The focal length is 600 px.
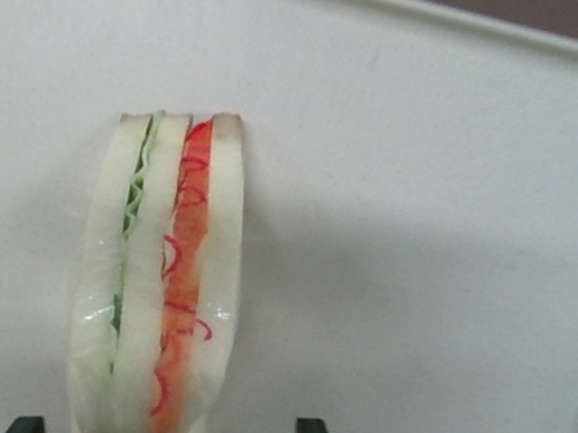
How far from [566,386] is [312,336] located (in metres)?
0.114

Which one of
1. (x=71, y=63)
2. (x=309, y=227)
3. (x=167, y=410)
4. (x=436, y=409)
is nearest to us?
(x=167, y=410)

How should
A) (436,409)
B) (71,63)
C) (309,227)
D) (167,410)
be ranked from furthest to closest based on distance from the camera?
(436,409) → (309,227) → (71,63) → (167,410)

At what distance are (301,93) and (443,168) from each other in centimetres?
6.3

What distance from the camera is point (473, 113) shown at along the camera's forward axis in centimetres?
24.0

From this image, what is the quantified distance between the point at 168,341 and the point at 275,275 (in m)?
0.079

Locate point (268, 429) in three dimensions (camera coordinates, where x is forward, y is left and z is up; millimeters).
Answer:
(257, 9, -93)

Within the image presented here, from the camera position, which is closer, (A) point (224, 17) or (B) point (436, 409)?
(A) point (224, 17)

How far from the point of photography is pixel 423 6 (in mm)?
229

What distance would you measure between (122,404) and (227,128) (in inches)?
4.24

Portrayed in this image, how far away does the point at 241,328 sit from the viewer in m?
0.246

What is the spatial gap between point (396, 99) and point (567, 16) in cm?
6.8

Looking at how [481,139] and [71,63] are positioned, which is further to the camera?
[481,139]

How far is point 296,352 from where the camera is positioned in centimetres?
25.1

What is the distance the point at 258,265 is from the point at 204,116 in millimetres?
63

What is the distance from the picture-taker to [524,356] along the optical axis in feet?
0.867

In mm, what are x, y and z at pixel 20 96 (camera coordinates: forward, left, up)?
(217, 101, 45)

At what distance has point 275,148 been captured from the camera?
0.765ft

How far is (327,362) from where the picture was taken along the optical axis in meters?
0.254

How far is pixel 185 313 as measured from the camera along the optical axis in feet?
0.575

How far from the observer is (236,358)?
24.8cm

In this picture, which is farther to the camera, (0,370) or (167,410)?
(0,370)

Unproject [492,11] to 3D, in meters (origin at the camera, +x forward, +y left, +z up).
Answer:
(0.234, -0.074, 0.075)
